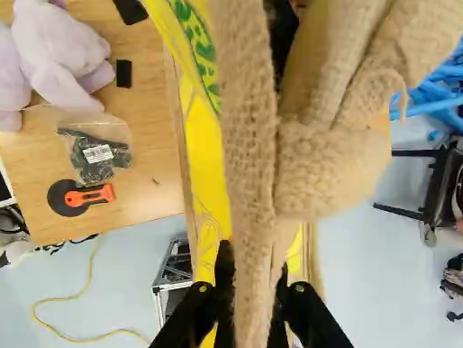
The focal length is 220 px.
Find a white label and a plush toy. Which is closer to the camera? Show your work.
White label: at (100, 153), depth ≈ 48.8 cm
Plush toy: at (64, 54), depth ≈ 35.4 cm
Depths: 35.4 < 48.8
Closer to the camera: plush toy
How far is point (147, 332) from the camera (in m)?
1.301
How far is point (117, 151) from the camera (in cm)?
50.9
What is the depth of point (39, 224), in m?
0.510
